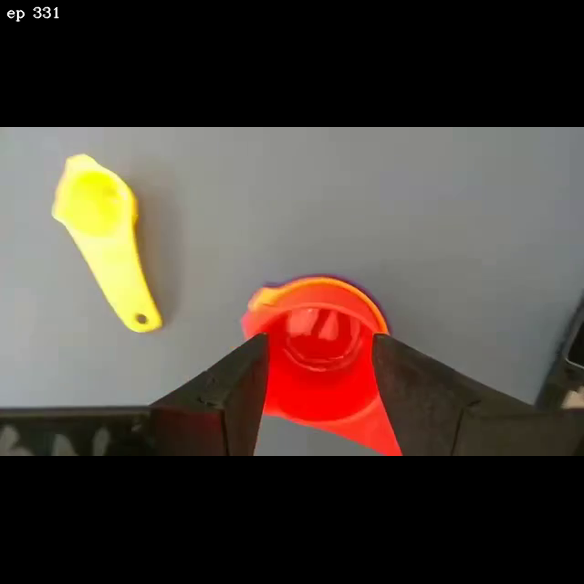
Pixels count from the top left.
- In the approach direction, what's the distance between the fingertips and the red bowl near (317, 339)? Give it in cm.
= 7.4
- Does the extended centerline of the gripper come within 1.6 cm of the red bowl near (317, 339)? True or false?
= False
